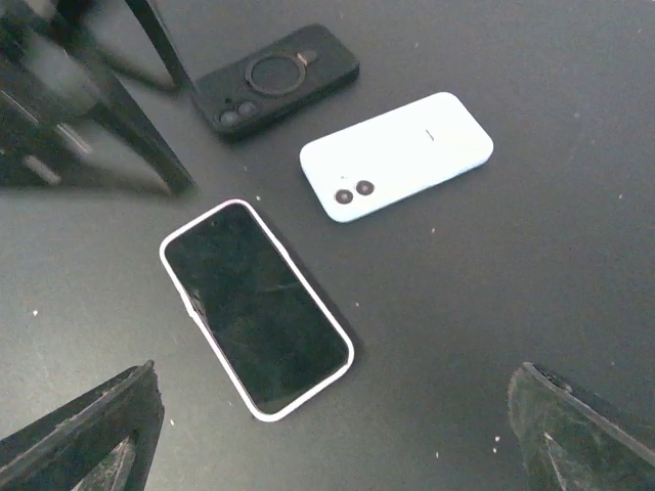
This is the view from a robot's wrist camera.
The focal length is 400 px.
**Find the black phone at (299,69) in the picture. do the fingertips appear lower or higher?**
In the picture, the fingertips appear lower than the black phone at (299,69).

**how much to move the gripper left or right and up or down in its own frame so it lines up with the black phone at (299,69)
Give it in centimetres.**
It's 3.1 centimetres left and 5.8 centimetres up in the gripper's frame.

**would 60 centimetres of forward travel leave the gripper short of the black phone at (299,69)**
No

